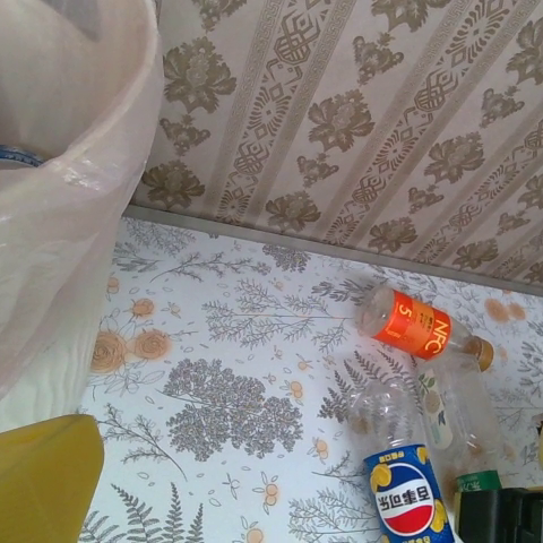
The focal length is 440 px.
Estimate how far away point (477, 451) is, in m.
0.470
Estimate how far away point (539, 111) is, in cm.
44.3
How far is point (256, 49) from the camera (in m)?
0.370
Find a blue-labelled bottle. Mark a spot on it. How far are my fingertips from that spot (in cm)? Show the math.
Where the fingertips would meet: pixel (320, 433), depth ≈ 9.4 cm
Blue-labelled bottle: pixel (384, 413), depth ≈ 45.4 cm
Forward = object depth - fingertip depth = 45.4 - 9.4 = 36.0 cm
Right of the fingertips ≈ 7.3 cm
Down from the fingertips ≈ 11.1 cm
Total distance = √(forward² + right² + down²) = √(36.0² + 7.3² + 11.1²) = 38.4 cm
